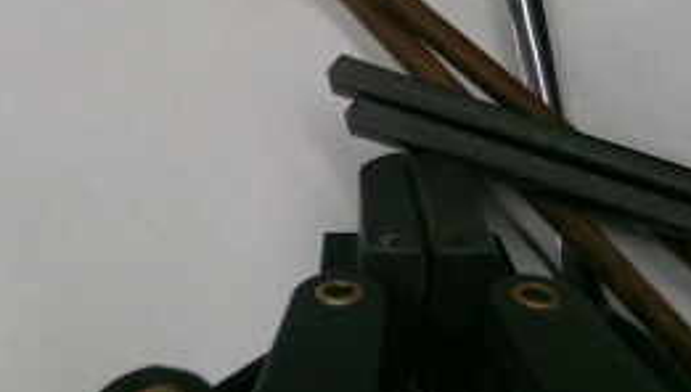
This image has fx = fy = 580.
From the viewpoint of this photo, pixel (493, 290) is 7.0 cm away.
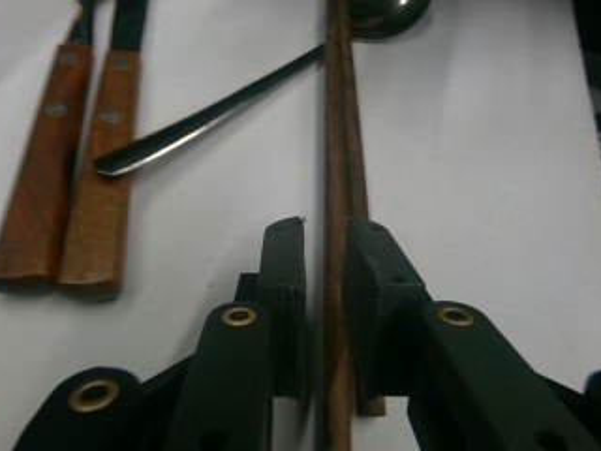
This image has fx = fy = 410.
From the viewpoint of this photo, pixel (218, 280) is 12.0 cm away.
